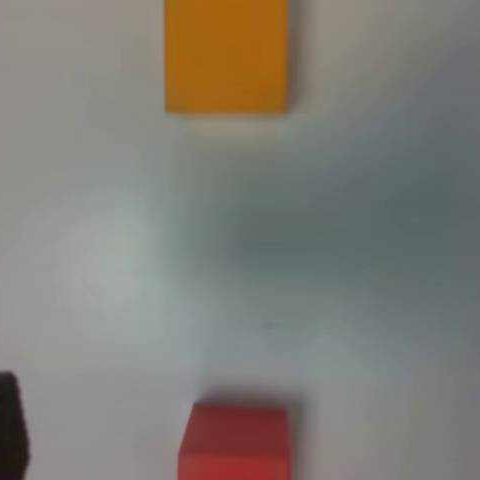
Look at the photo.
- tool tip to the orange cube at (226, 45): 11.5 centimetres
- the red cube at (230, 442) side-to-side offset from the fingertips: left by 0.8 centimetres
- Wrist-cam up/down from the gripper axis toward the red cube at (230, 442): down
- TCP to the red cube at (230, 442) along tool axis: 7.5 centimetres
